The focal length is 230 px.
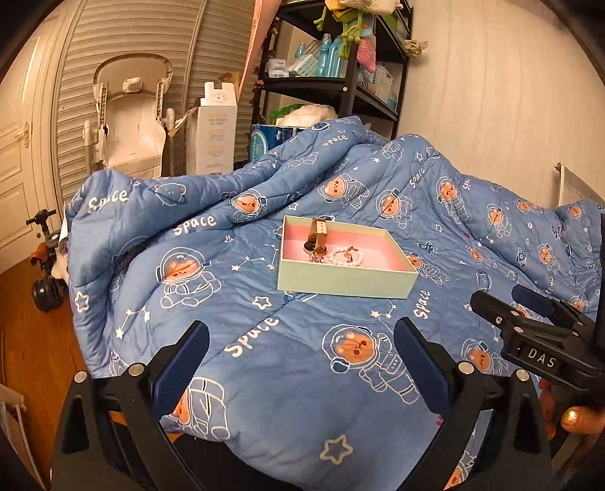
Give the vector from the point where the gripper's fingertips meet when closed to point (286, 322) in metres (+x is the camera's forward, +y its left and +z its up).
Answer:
(0.128, 0.018, -0.043)

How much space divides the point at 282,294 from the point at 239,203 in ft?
0.699

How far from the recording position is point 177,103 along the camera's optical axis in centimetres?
107.1

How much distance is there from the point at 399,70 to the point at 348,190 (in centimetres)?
133.1

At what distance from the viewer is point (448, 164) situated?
0.539 m

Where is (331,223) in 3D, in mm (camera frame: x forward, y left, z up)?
(421, -55, 56)

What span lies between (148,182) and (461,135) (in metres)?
1.577

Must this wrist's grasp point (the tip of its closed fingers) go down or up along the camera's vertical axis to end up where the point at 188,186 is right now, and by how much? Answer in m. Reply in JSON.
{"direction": "up", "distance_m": 0.147}

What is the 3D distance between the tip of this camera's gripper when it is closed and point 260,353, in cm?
11.0

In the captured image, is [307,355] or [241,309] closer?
[307,355]

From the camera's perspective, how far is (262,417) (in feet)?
0.505

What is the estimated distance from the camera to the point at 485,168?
1.030 meters

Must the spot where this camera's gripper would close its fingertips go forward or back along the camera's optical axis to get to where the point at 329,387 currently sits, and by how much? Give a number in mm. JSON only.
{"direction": "forward", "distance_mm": 59}

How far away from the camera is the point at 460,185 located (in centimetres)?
56.4

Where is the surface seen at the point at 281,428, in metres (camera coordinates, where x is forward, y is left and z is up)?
(0.148, 0.017, -0.141)

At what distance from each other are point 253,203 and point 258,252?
0.393 ft

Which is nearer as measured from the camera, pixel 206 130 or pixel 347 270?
pixel 347 270

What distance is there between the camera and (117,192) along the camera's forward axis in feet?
0.804

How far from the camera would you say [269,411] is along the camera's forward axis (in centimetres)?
16.0

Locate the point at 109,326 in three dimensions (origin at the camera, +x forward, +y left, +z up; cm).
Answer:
(23.1, 27.2, -10.2)

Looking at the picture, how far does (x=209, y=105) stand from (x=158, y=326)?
57.6 centimetres

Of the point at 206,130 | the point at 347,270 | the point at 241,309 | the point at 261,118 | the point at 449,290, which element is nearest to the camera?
the point at 241,309

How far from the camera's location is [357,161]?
0.546 meters

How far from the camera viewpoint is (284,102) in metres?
1.717

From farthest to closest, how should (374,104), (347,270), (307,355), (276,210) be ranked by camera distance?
(374,104)
(276,210)
(347,270)
(307,355)

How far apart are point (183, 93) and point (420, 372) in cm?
167.0
